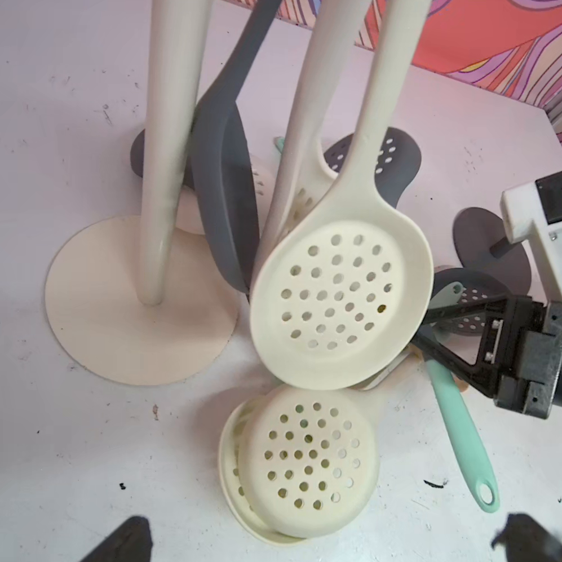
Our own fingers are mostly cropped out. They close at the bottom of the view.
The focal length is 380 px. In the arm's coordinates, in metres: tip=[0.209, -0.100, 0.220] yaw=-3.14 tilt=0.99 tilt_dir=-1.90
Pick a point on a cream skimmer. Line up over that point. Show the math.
Cream skimmer: pixel (306, 461)
Going straight down, the gripper lands at: (194, 525)
Gap right in the picture ≈ 0.059 m
Gap up in the picture ≈ 0.037 m
Picture right, in the arm's axes = (cos(yaw), sin(yaw)) = (cos(-3.14), sin(-3.14)) = (-1.000, -0.002)
Picture up, in the arm's axes = (-sin(yaw), cos(yaw)) = (0.002, -1.000)
Move = gap right × picture right + gap up × picture up = 0.059 × (-1.000, -0.002) + 0.037 × (0.002, -1.000) = (-0.059, -0.037) m
Target = tip + move = (0.209, -0.100) + (-0.059, -0.037) = (0.150, -0.137) m
Length of the move = √((-0.059)² + (-0.037)²) = 0.070 m
Lined up before moving (within 0.02 m)? 0.070 ≥ 0.02, so no
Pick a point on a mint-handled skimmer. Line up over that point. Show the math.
Mint-handled skimmer: pixel (461, 426)
Going straight down, the gripper lands at: (194, 525)
Gap right in the picture ≈ 0.163 m
Gap up in the picture ≈ 0.060 m
Picture right, in the arm's axes = (cos(yaw), sin(yaw)) = (cos(-3.14), sin(-3.14)) = (-1.000, -0.002)
Picture up, in the arm's axes = (-sin(yaw), cos(yaw)) = (0.002, -1.000)
Move = gap right × picture right + gap up × picture up = 0.163 × (-1.000, -0.002) + 0.060 × (0.002, -1.000) = (-0.163, -0.060) m
Target = tip + move = (0.209, -0.100) + (-0.163, -0.060) = (0.046, -0.160) m
Length of the move = √((-0.163)² + (-0.060)²) = 0.174 m
Lined up before moving (within 0.02 m)? 0.174 ≥ 0.02, so no
